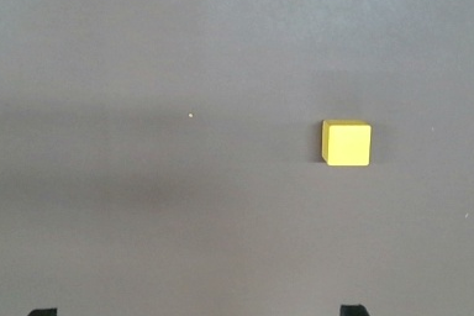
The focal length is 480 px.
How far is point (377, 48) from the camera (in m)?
0.590
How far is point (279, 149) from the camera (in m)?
0.621
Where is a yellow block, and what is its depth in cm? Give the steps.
Position in the image: (345, 138)
Edge pixels: (323, 142), (370, 143)
Size in the image = sqrt((370 - 323)^2 + (143 - 142)^2) = 47 px
True size ≈ 5.5 cm
Distance = focal length * true size / size in the image = 480 * 5.5 / 47 = 56.2 cm
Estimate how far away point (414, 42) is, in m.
0.587
